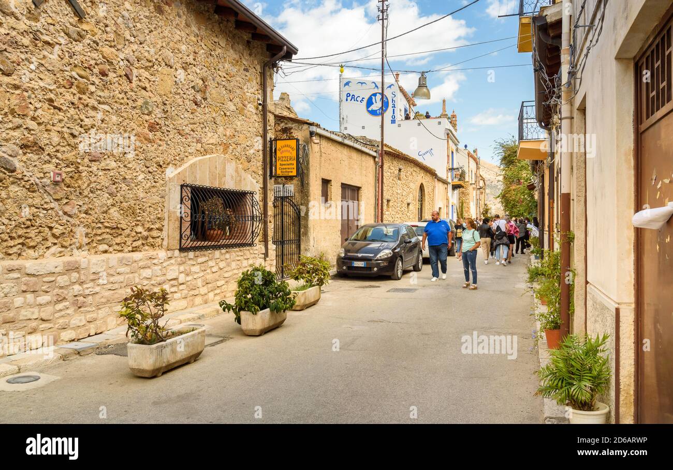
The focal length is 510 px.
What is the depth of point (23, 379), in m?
5.344
